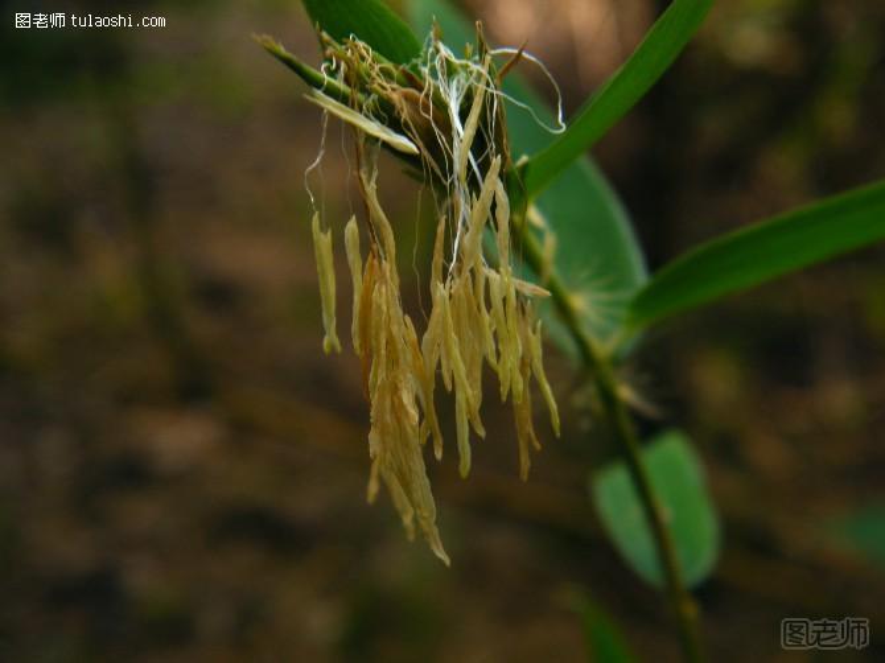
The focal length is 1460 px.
[INFO] the broad green leaf at <674, 503> width, estimated: 0.3 in.
[INFO] max dimension of the drooping dried floret at <459, 268>: 1.1 in.
